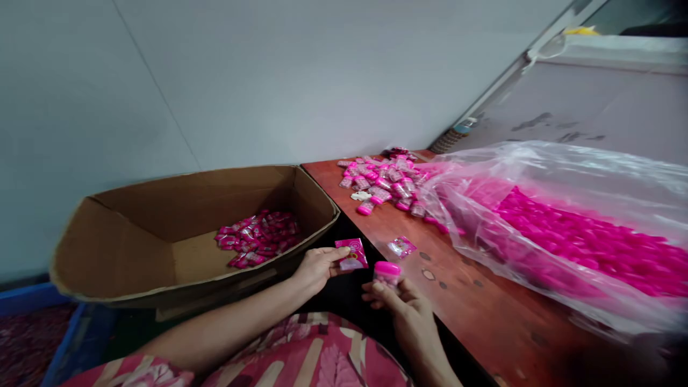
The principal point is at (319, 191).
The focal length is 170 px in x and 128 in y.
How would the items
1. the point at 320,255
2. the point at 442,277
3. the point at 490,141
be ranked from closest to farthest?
1. the point at 320,255
2. the point at 442,277
3. the point at 490,141

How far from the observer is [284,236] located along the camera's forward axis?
2.472 ft

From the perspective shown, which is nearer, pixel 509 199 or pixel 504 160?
pixel 504 160

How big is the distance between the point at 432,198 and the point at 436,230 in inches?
4.93

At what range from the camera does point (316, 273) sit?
269mm

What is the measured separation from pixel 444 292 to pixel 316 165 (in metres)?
0.575

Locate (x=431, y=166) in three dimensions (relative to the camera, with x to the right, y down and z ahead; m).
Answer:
(0.382, -0.115, 0.571)

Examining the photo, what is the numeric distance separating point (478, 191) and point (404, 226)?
0.774 feet

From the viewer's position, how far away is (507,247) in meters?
0.405

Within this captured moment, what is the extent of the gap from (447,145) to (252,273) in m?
1.219

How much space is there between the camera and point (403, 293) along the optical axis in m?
0.260

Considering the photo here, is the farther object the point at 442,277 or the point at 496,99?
the point at 496,99

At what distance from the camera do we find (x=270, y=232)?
75.6cm

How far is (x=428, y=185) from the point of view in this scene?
0.504 m

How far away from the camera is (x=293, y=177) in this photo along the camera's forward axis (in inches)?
25.79

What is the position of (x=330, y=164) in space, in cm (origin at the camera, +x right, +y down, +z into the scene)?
(4.3, -14.9, 66.5)

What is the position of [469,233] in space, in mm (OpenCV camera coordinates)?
(397, 146, 443)

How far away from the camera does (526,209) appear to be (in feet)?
1.710

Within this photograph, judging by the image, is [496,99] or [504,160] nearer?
[504,160]

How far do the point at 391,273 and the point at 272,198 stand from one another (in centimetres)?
60.6

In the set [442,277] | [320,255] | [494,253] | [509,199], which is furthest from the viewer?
[509,199]

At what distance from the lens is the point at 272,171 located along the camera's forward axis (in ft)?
1.950

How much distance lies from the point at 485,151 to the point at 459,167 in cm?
8.8
